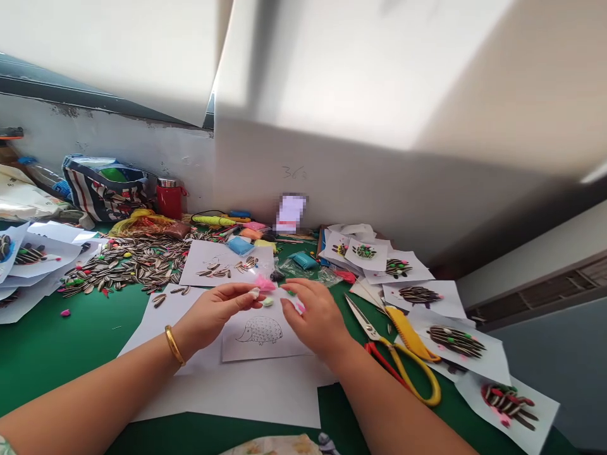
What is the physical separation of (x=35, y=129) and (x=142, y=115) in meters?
0.281

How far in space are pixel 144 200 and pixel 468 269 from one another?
1.203 meters

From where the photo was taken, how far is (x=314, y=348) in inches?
11.15

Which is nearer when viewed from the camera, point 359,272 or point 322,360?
point 322,360

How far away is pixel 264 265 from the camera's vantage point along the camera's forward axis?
1.555ft

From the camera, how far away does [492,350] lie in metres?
0.428

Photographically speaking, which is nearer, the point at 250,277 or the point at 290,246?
the point at 250,277

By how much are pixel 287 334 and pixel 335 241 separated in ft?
1.204

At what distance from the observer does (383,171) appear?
0.594m

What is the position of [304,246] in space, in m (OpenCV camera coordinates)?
(-0.002, 0.077, 0.625)

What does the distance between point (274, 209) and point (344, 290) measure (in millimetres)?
366

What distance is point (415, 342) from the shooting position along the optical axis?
421 mm

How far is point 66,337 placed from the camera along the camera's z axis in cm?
24.2

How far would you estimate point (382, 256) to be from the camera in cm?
58.0

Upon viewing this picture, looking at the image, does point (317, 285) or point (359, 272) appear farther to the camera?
point (359, 272)

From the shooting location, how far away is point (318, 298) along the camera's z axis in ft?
1.022

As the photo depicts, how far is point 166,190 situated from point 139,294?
1.153 feet

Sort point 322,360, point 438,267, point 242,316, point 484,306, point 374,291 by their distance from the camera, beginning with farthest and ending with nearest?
point 438,267 > point 484,306 > point 374,291 > point 242,316 > point 322,360

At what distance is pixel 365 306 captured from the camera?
47.7 cm

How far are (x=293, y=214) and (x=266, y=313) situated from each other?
386 mm

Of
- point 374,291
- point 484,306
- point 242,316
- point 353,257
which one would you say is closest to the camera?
point 242,316

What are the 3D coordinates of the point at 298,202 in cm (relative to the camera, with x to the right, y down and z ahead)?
(-2.1, -10.1, 63.8)

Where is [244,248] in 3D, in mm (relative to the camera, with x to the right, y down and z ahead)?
(-154, 72, 499)
